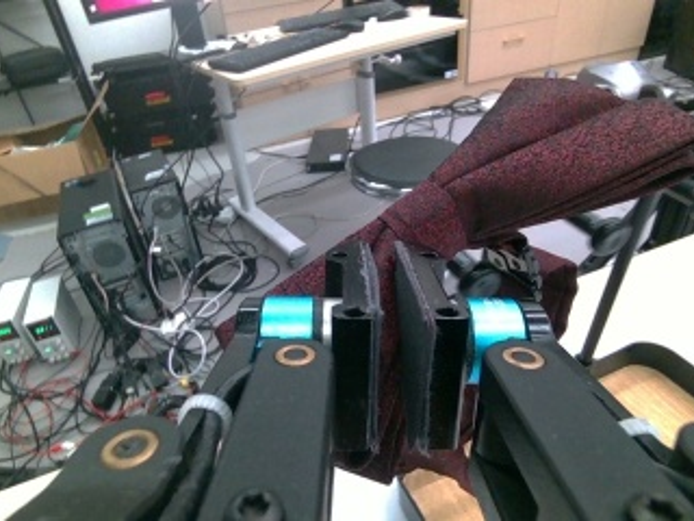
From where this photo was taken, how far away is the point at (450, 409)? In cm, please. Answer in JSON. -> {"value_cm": 8.3}
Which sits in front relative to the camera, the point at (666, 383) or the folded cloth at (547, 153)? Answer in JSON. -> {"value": "folded cloth at (547, 153)"}
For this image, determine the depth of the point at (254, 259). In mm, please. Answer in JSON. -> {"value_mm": 1630}
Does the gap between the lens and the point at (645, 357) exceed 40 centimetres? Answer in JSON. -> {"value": false}
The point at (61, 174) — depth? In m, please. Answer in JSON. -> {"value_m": 1.972}
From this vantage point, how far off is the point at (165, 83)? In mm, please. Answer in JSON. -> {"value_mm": 2362}
